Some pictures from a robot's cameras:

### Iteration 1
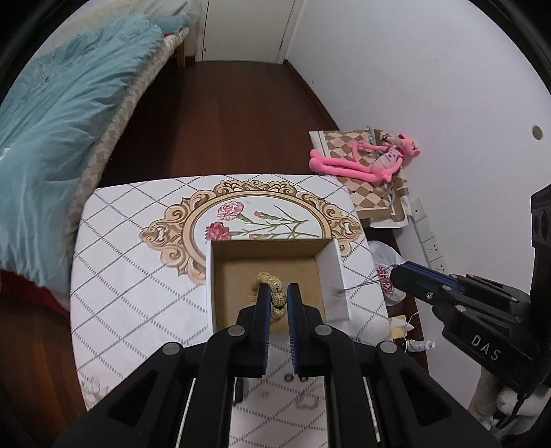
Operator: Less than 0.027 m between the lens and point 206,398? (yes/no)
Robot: No.
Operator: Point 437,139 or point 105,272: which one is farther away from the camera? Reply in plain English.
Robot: Point 437,139.
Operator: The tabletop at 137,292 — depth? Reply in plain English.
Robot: Estimated at 0.263 m.

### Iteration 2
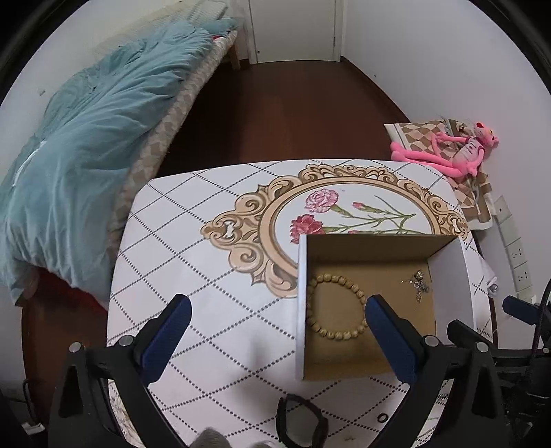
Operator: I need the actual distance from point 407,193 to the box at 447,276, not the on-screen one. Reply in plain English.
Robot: 0.147 m
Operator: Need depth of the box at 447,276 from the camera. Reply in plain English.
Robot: The camera is 0.178 m from the box at 447,276.
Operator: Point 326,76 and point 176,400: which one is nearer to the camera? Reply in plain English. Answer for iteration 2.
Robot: Point 176,400.

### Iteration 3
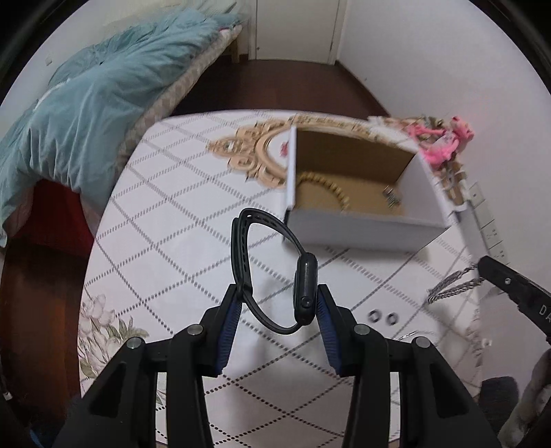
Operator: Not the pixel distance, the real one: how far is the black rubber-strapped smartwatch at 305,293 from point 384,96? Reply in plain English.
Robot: The distance is about 1.565 m.
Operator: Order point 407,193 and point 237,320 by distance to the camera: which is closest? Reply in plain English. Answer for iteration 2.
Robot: Point 237,320.
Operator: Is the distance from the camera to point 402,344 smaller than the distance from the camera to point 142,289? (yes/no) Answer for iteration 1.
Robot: No.
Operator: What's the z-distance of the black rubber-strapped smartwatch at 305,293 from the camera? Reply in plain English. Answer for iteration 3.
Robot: 0.113 m.
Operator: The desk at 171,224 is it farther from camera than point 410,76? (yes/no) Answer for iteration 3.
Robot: No.
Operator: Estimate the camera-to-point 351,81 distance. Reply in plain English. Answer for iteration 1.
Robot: Its depth is about 0.959 m.
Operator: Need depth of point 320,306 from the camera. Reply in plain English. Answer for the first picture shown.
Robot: It's about 0.320 m away.
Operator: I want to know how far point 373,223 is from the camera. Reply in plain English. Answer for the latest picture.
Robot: Roughly 0.179 m.
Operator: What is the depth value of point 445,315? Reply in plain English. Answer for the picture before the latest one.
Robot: I'd say 0.173 m.
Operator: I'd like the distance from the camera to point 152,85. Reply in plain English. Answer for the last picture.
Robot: Estimated at 0.332 m.
